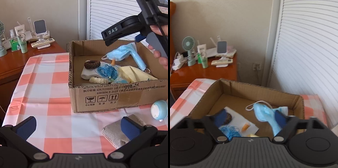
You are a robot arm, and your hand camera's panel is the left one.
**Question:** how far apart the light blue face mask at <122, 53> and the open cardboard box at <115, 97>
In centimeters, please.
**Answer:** 18.3

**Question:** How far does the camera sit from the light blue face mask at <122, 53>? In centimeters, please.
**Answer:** 39.0

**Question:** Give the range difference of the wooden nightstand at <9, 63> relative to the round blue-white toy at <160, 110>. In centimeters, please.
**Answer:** 31.9

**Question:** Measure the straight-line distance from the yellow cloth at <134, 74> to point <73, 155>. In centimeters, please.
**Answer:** 33.4

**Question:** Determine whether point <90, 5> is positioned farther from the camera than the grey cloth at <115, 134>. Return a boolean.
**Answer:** true

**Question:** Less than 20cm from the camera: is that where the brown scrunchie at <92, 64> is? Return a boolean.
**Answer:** false

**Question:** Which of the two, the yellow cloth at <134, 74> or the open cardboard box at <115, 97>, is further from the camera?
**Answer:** yellow cloth

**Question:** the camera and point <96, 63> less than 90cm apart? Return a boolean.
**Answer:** true

